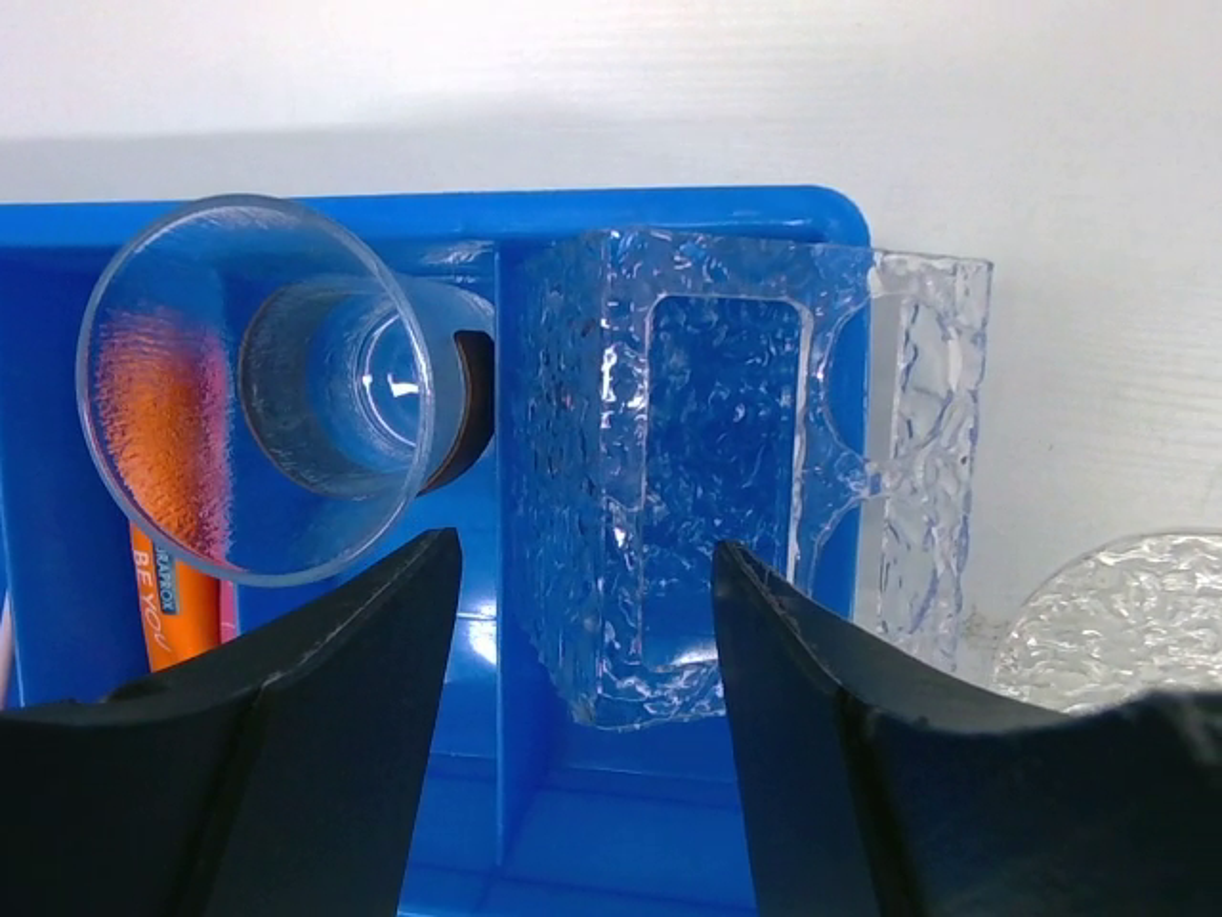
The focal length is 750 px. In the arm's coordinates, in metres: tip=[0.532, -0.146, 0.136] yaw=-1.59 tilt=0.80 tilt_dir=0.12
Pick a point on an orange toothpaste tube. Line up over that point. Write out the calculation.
Orange toothpaste tube: pixel (180, 597)
Going straight down, the gripper lands at: (583, 551)
Gap right in the picture ≈ -0.162 m
Gap up in the picture ≈ -0.041 m
Picture right, in the arm's axes = (cos(yaw), sin(yaw)) = (cos(-1.59), sin(-1.59)) = (-0.019, -1.000)
Picture up, in the arm's axes = (-sin(yaw), cos(yaw)) = (1.000, -0.019)
Move = gap right × picture right + gap up × picture up = -0.162 × (-0.019, -1.000) + (-0.041) × (1.000, -0.019) = (-0.038, 0.163) m
New position = tip + move = (0.532, -0.146) + (-0.038, 0.163) = (0.494, 0.017) m
Distance to move = √((-0.038)² + 0.163²) = 0.167 m
Already lined up (within 0.02 m)? 0.167 ≥ 0.02, so no
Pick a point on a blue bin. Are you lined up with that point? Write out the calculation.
Blue bin: pixel (548, 812)
Going straight down, the gripper lands at: (583, 551)
Gap right in the picture ≈ -0.028 m
Gap up in the picture ≈ -0.108 m
Picture right, in the arm's axes = (cos(yaw), sin(yaw)) = (cos(-1.59), sin(-1.59)) = (-0.019, -1.000)
Picture up, in the arm's axes = (-sin(yaw), cos(yaw)) = (1.000, -0.019)
Move = gap right × picture right + gap up × picture up = -0.028 × (-0.019, -1.000) + (-0.108) × (1.000, -0.019) = (-0.107, 0.030) m
New position = tip + move = (0.532, -0.146) + (-0.107, 0.030) = (0.425, -0.116) m
Distance to move = √((-0.107)² + 0.030²) = 0.111 m
Lined up (within 0.02 m)? 0.111 ≥ 0.02, so no
